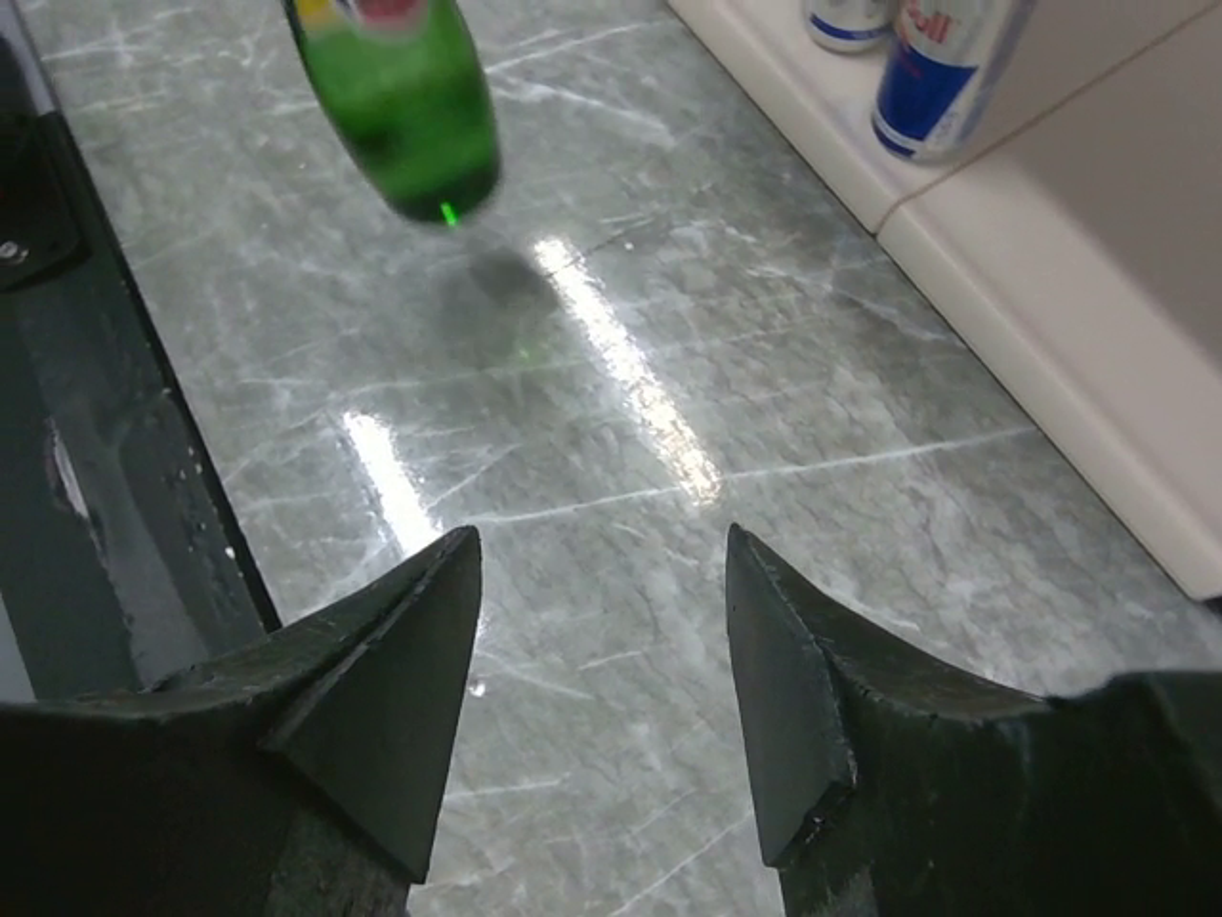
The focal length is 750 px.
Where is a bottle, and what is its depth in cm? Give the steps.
Location: (392, 65)
Opposite edges: (335, 123), (482, 74)
Size in the image = sqrt((482 - 335)^2 + (123 - 74)^2) = 155 px
Actual size ≈ 6.1 cm
Depth = focal length * actual size / size in the image = 750 * 6.1 / 155 = 29.5 cm
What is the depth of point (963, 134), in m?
0.369
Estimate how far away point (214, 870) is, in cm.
6.1
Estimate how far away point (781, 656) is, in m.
0.092
